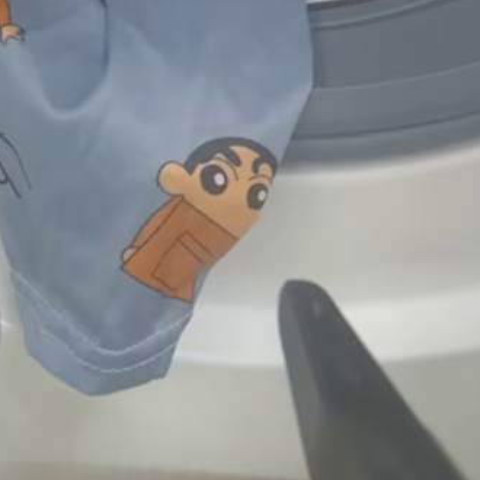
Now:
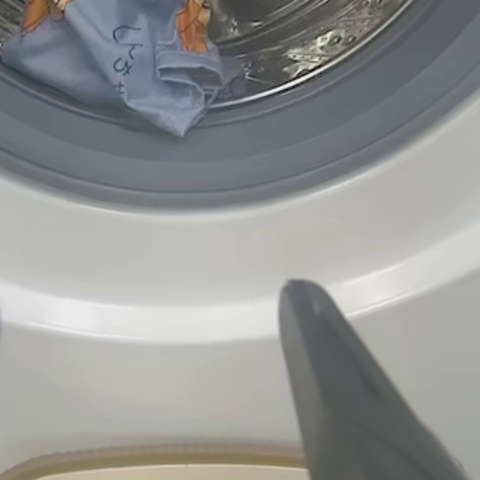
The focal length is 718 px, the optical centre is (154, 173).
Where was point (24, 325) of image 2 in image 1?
hidden
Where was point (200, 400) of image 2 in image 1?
[251, 438]
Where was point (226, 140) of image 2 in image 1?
[336, 59]
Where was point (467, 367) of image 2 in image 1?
out of view
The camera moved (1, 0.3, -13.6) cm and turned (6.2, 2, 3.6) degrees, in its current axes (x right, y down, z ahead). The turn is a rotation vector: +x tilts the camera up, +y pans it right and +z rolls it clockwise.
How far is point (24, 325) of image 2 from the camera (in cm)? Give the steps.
Same point in image 1: hidden, so can't triangulate
Estimated depth ≈ 36.8 cm
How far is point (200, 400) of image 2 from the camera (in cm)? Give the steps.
Same point in image 1: (251, 438)
Lens distortion: small
With the camera's turn undone = (251, 438) rotated by (-6.2, -2, -3.6) degrees = (249, 523)
Disparity in y = 523 - 400 = 123 px
Pixels from centre = 523 - 173 = 350 px
Depth = (focal length * move down - pixels from centre * move ahead) / disparity = (718 * 0.3 - 350 * (-13.6)) / 123 = (215.4 - (-4760)) / 123 = 4975.4 / 123 = 40.5 cm
